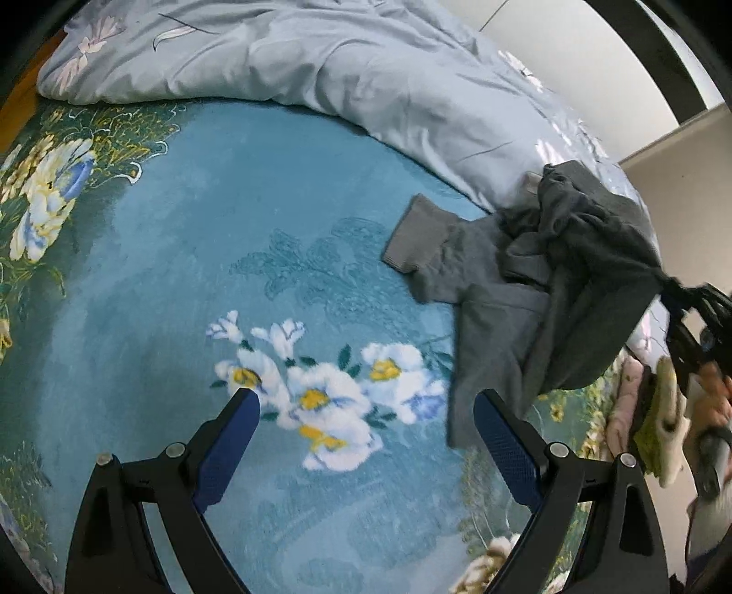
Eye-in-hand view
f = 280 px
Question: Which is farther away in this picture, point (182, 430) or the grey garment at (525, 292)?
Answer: The grey garment at (525, 292)

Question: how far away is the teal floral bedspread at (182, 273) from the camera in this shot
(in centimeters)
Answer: 21.9 centimeters

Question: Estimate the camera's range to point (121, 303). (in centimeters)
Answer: 19.2 centimeters

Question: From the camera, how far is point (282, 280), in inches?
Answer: 9.8 inches

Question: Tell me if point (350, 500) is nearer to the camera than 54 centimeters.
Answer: Yes

